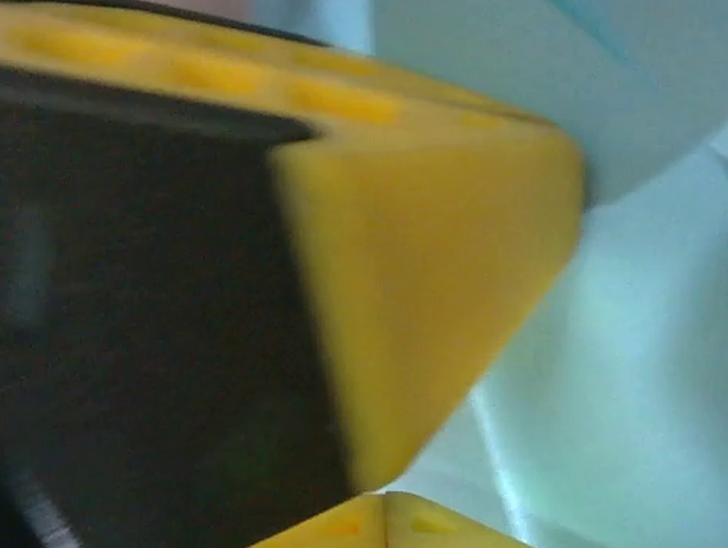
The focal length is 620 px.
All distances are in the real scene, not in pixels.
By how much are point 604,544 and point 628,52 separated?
6.5cm

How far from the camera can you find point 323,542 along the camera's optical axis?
0.242 feet

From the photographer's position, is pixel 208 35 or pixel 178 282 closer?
pixel 178 282

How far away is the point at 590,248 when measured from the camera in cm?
7.5

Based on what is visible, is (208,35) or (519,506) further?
(519,506)

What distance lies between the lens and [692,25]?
0.203 feet

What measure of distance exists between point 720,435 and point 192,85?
0.07 m

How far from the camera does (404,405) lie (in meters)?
0.06

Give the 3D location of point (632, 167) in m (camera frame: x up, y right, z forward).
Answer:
(0.012, 0.030, 0.070)

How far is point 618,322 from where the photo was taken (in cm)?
7.5

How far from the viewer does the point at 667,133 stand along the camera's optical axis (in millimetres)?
66

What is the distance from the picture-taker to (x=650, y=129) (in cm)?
6.7

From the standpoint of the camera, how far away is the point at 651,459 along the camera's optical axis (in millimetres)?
77

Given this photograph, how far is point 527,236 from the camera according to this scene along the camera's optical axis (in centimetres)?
6.4

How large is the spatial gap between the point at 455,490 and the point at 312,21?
0.264 feet

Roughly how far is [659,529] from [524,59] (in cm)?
6.3

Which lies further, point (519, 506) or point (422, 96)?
point (519, 506)

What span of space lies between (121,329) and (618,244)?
0.06 metres

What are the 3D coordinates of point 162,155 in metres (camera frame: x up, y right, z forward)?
(0.008, -0.014, 0.042)

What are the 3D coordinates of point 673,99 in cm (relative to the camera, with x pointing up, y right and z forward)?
(1.8, 3.3, 6.5)

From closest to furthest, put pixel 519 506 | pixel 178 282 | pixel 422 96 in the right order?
pixel 178 282 → pixel 422 96 → pixel 519 506

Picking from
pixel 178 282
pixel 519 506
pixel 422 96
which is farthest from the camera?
pixel 519 506

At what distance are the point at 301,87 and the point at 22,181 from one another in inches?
1.11
